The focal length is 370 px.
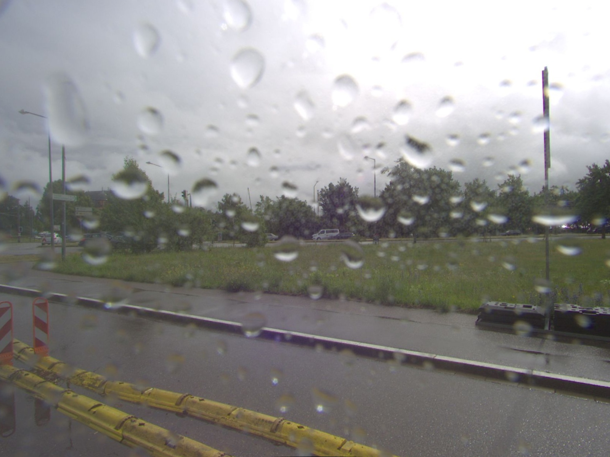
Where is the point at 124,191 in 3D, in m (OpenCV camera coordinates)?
(-11.52, -2.24, 24.31)

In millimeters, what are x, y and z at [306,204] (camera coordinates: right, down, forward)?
(322, -4103, 66601)

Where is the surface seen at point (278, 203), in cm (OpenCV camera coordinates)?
(-488, -460, 7114)

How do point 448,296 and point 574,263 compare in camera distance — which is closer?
point 448,296

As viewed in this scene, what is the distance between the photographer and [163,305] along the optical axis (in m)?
7.73

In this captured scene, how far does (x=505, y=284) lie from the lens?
29.6 feet

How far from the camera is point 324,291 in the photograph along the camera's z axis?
26.7 ft

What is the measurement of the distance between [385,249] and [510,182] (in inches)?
2487

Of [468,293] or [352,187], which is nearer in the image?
[468,293]

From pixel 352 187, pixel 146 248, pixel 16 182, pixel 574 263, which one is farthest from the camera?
pixel 352 187

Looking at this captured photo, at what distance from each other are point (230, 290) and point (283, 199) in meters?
62.9

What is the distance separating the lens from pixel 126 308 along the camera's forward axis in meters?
7.86

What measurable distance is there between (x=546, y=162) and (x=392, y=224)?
223 feet

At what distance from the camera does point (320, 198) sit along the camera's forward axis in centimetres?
6917

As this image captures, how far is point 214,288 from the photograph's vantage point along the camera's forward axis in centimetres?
969

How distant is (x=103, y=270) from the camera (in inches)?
523

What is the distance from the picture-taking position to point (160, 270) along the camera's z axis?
1175cm

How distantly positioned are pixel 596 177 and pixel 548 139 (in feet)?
194

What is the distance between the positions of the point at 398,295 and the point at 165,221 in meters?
20.1

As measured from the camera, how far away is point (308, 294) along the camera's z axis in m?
8.26

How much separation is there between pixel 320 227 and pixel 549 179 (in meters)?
69.1

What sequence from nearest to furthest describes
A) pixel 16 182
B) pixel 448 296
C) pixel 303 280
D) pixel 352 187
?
pixel 448 296 < pixel 303 280 < pixel 16 182 < pixel 352 187

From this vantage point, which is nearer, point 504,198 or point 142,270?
point 142,270
